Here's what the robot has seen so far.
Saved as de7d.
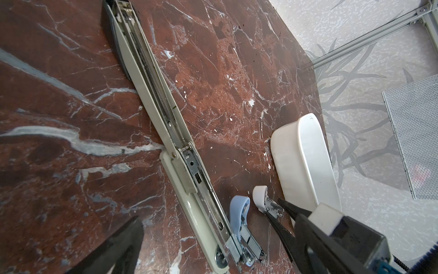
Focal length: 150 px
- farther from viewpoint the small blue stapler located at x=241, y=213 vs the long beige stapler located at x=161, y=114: The small blue stapler
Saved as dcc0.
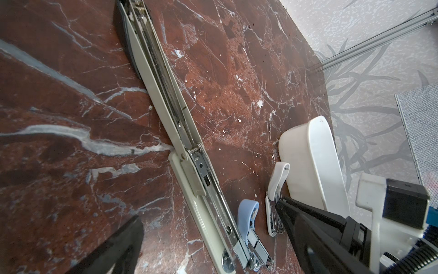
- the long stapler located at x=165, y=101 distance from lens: 14 centimetres
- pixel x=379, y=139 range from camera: 61 centimetres
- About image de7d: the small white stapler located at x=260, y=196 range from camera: 24 centimetres
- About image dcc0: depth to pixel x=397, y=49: 61 centimetres
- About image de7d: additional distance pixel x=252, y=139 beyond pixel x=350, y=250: 17 centimetres
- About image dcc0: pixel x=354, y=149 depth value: 67 centimetres
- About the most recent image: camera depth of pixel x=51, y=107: 11 centimetres
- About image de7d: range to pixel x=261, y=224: 25 centimetres
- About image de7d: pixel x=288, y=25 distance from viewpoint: 62 centimetres
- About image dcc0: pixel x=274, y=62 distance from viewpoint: 37 centimetres
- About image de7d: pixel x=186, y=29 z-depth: 22 centimetres
